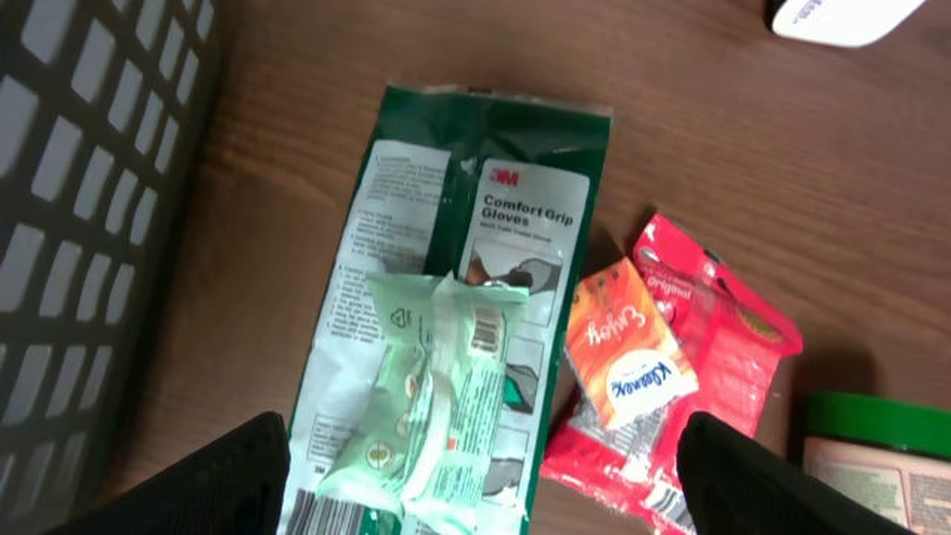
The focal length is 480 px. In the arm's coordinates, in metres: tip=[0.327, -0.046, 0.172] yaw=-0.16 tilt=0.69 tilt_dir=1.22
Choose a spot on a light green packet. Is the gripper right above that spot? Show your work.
Light green packet: at (410, 467)
Going straight down, the gripper lands at: (431, 403)
Error right in the picture: about -0.009 m
Error up in the picture: about -0.028 m
Picture right, in the arm's axes = (cos(yaw), sin(yaw)) = (cos(-0.16), sin(-0.16)) = (0.987, -0.159)
Picture up, in the arm's axes = (-sin(yaw), cos(yaw)) = (0.159, 0.987)
Move = error right * picture right + error up * picture up = -0.009 * (0.987, -0.159) + (-0.028) * (0.159, 0.987) = (-0.013, -0.026) m
Goal = tip + move = (0.327, -0.046) + (-0.013, -0.026) = (0.314, -0.072) m
Distance to move = sqrt((-0.013)^2 + (-0.026)^2) = 0.029 m
Lined up (within 0.02 m)? 0.029 >= 0.02, so no
